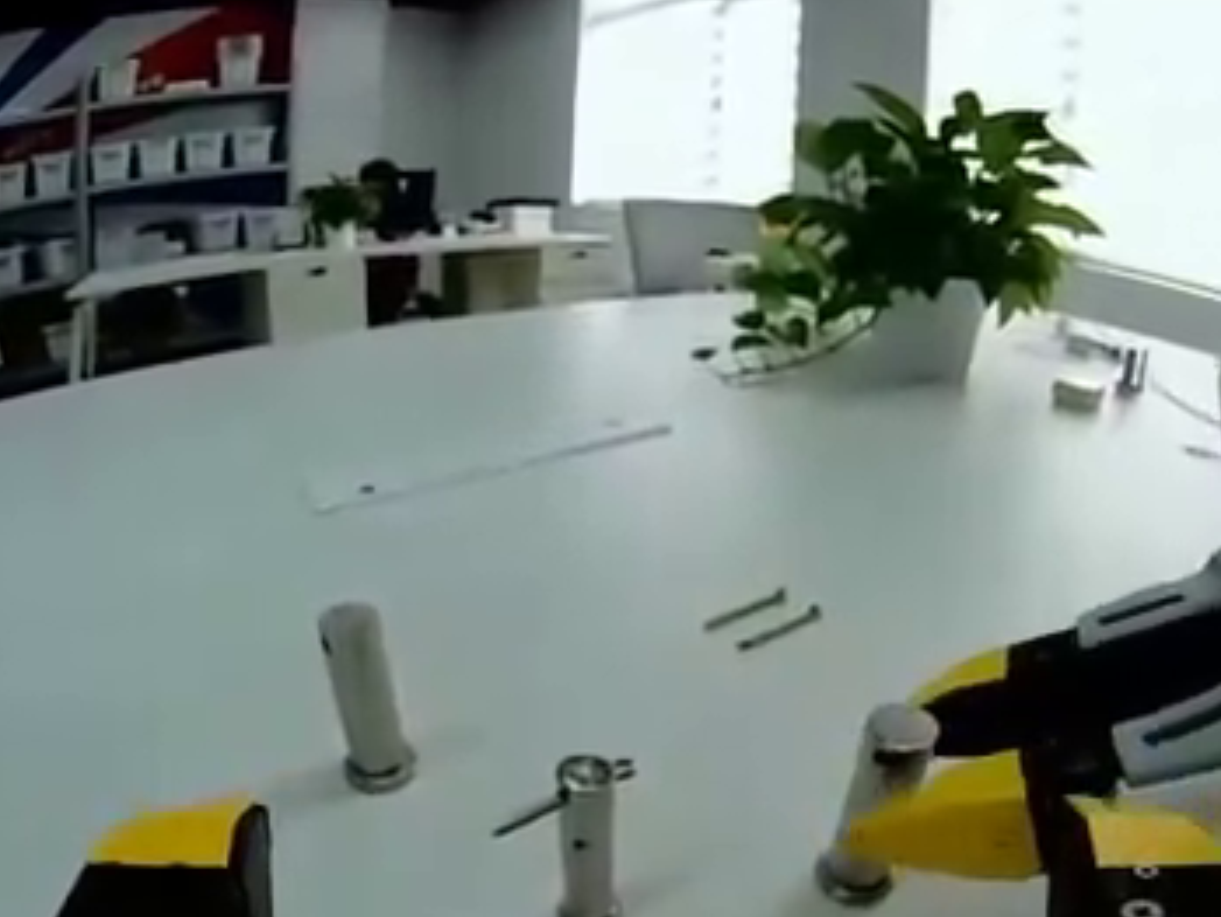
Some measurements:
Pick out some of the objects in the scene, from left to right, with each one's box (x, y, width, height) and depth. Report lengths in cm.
1. white storage bin: [31, 150, 42, 50], 343.9 cm
2. white desk: [66, 234, 546, 148], 265.7 cm
3. white storage bin: [133, 136, 45, 46], 390.2 cm
4. white storage bin: [192, 210, 49, 42], 437.6 cm
5. white storage bin: [217, 35, 45, 56], 407.1 cm
6. white storage bin: [231, 126, 45, 42], 434.1 cm
7. green potted plant: [301, 175, 77, 70], 311.1 cm
8. green potted plant: [735, 84, 364, 298], 75.2 cm

